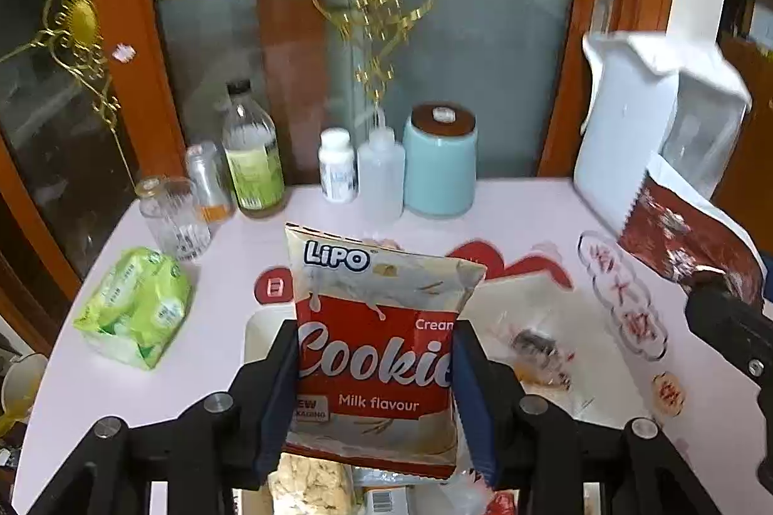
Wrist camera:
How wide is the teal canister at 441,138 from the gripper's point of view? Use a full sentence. Measured across, the teal canister at 441,138 comes to 9.1 cm.
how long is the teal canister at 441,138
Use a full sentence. The estimate for the length of the teal canister at 441,138 is 15.5 cm.
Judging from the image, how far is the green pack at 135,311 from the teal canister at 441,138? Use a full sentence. Taking depth into account, the green pack at 135,311 and the teal canister at 441,138 are 41.2 cm apart.
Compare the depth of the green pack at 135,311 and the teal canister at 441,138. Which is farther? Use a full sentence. Ranking the green pack at 135,311 and the teal canister at 441,138 by depth, the farther comes out as the teal canister.
